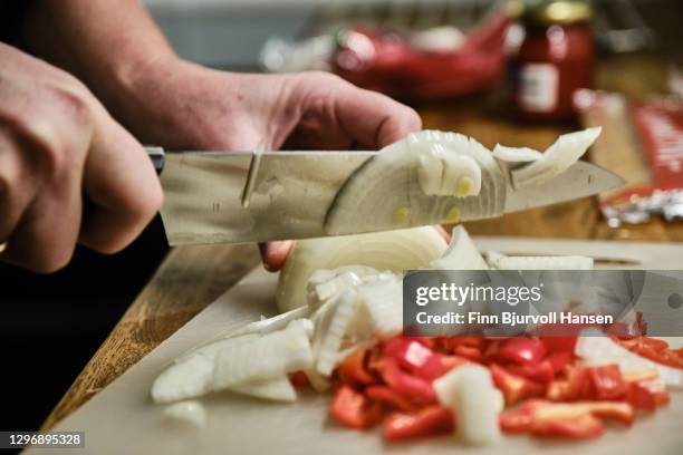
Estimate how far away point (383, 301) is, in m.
0.422
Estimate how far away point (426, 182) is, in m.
0.471
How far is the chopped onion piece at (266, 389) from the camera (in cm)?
42.1
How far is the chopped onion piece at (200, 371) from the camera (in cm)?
42.2
